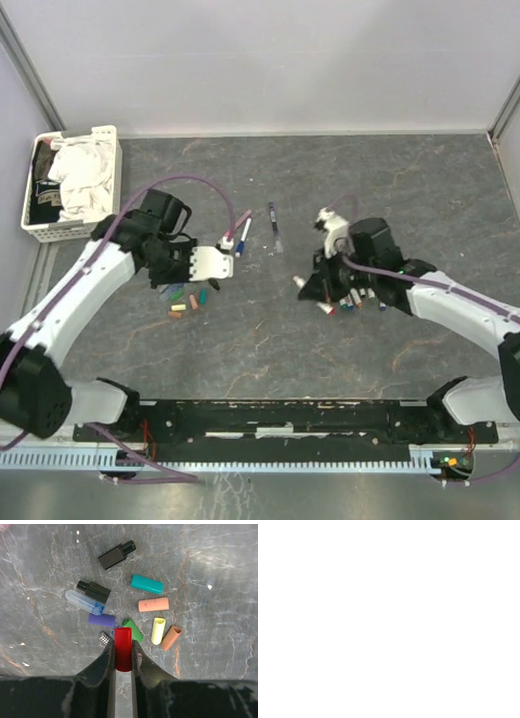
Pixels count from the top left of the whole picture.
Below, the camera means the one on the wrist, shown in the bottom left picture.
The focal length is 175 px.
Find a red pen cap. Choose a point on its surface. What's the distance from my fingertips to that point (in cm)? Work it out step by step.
Where the fingertips would meet: pixel (124, 643), depth ≈ 14.9 cm
Red pen cap: pixel (123, 647), depth ≈ 11.9 cm
Forward = object depth - fingertip depth = 11.9 - 14.9 = -3.0 cm
Right of the fingertips ≈ 0.0 cm
Down from the fingertips ≈ -0.1 cm
Straight-line distance = √(forward² + right² + down²) = √((-3.0)² + 0.0² + (-0.1)²) = 3.0 cm
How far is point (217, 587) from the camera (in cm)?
16.5
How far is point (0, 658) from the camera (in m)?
0.284
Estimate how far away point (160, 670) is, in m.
0.085
